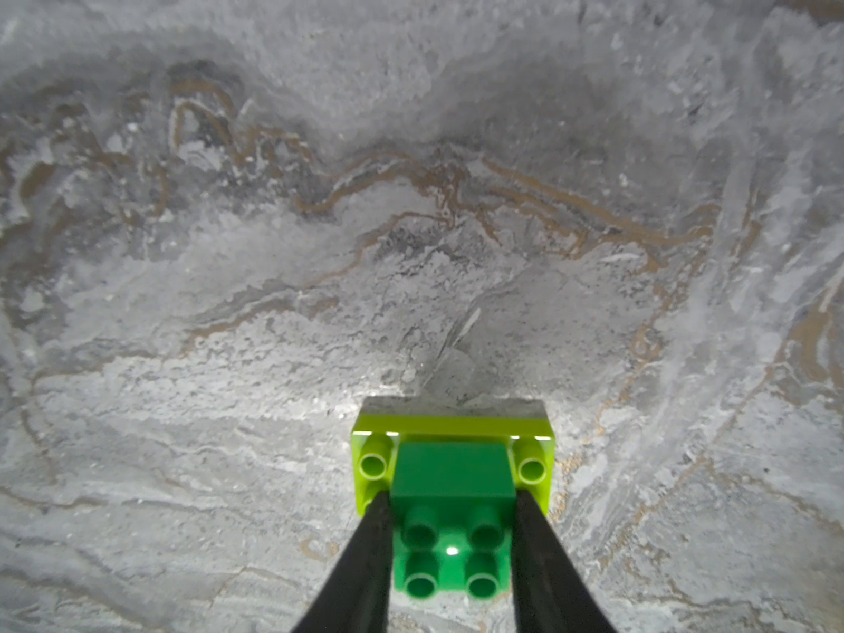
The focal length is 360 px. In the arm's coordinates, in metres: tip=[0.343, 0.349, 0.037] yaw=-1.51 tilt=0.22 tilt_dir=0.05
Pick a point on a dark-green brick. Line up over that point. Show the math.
Dark-green brick: at (452, 470)
Spot straight below the gripper: (458, 512)
Error right in the picture ≈ -0.002 m
Error up in the picture ≈ 0.012 m
Picture right, in the arm's axes = (cos(yaw), sin(yaw)) = (cos(-1.51), sin(-1.51)) = (0.061, -0.998)
Picture up, in the arm's axes = (-sin(yaw), cos(yaw)) = (0.998, 0.061)
Move = error right × picture right + error up × picture up = -0.002 × (0.061, -0.998) + 0.012 × (0.998, 0.061) = (0.012, 0.003) m
Goal = tip + move = (0.343, 0.349) + (0.012, 0.003) = (0.355, 0.352) m
Length of the move = √(0.012² + 0.003²) = 0.012 m
Lined up to begin with (within 0.02 m)? 0.012 < 0.02, so yes
